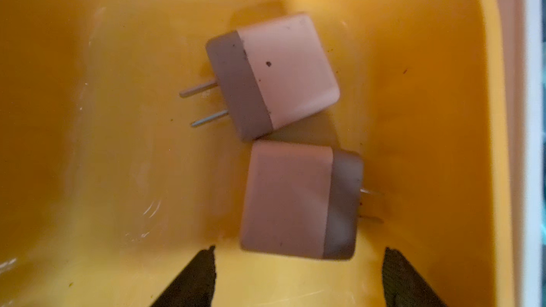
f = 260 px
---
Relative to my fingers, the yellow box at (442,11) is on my right.
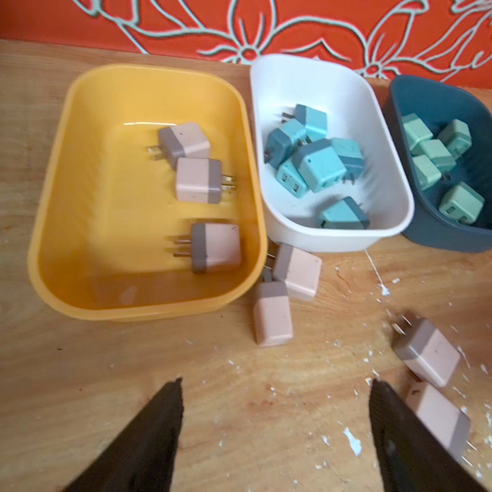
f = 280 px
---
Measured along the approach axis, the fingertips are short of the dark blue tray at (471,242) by 21.5 centimeters.
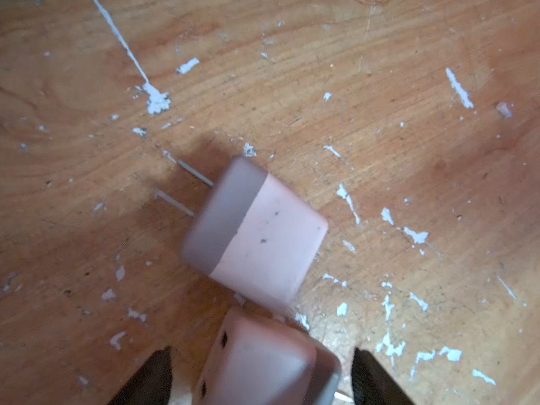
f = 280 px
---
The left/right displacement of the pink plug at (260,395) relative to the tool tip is 0.1 centimeters to the right.
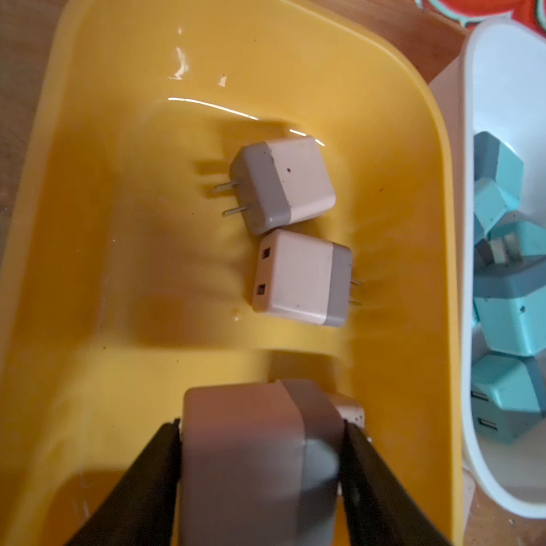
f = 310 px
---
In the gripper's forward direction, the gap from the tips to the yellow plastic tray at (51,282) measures 2.5 centimeters.
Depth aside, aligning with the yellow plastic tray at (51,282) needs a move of 6.7 centimeters to the left and 3.7 centimeters up.
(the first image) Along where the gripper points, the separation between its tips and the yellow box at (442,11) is 3.2 centimeters.
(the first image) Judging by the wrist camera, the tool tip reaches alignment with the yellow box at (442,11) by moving up.
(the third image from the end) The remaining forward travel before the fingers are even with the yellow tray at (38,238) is 10.5 centimeters.
